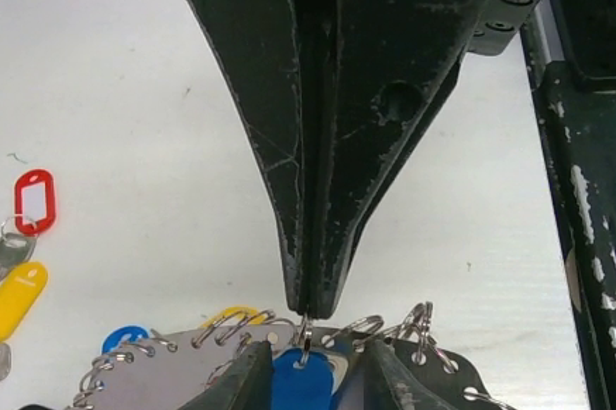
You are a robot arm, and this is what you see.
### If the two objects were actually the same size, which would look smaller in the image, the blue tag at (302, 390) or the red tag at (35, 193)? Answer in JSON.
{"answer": "the red tag"}

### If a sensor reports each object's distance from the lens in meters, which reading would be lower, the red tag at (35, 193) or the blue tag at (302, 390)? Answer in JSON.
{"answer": "the blue tag"}

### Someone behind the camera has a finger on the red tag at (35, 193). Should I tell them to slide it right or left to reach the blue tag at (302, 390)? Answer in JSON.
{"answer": "right"}

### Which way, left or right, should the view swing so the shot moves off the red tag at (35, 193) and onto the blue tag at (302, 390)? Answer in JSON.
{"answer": "right"}

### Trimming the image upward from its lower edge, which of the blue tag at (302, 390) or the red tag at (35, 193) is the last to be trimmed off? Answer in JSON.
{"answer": "the red tag"}

